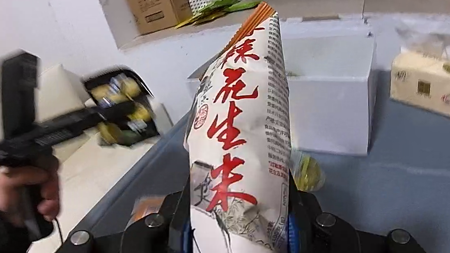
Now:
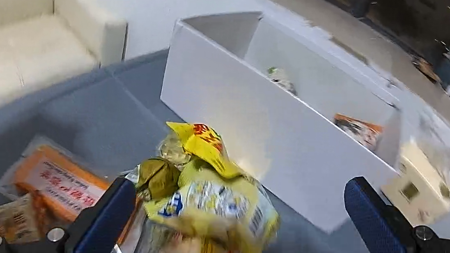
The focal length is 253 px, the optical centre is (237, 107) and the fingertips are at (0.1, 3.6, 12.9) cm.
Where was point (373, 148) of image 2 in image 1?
[369, 75]
